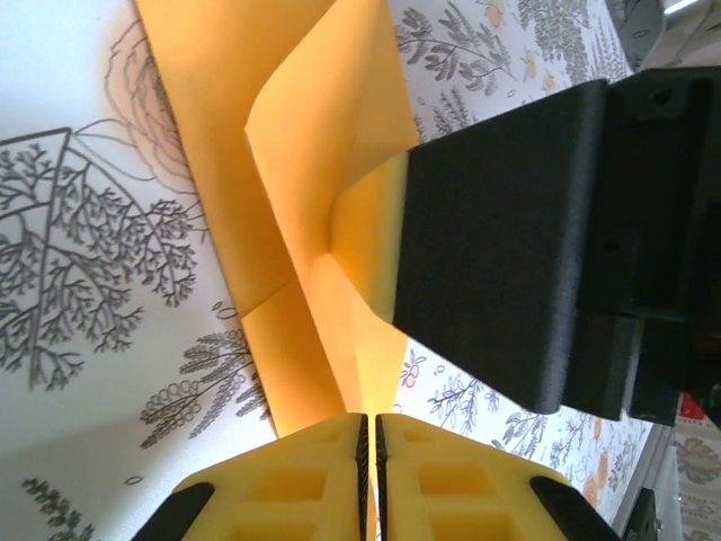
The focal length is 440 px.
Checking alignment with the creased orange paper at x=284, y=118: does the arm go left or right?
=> left
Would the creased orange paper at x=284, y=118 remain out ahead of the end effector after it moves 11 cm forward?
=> no
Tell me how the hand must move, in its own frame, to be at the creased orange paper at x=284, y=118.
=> left 0.9 in / up 2.3 in / forward 2.0 in
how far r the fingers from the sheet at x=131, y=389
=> ~2.0 in
